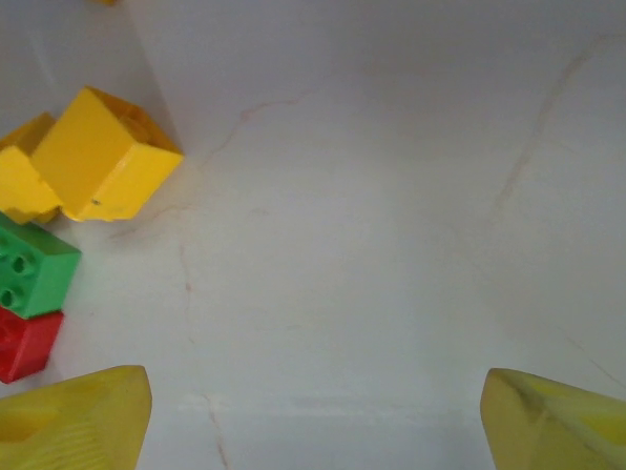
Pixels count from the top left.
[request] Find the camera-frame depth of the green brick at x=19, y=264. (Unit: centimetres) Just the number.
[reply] 17.3
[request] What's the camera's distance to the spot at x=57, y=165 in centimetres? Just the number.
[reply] 15.2
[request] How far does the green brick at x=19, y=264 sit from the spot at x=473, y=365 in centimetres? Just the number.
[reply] 18.9
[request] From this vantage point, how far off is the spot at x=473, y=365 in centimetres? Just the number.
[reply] 15.1
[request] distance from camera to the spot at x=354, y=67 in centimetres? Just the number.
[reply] 15.7
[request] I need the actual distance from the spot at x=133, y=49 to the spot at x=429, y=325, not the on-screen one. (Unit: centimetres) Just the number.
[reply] 16.8
